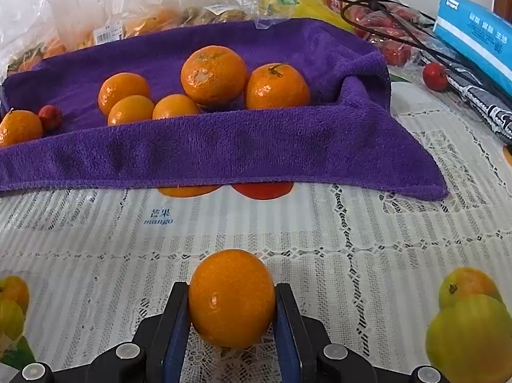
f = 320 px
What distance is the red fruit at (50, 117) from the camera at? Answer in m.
0.237 m.

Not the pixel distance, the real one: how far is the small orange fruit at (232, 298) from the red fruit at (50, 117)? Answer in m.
0.241 m.

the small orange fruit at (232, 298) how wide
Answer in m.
0.030 m.

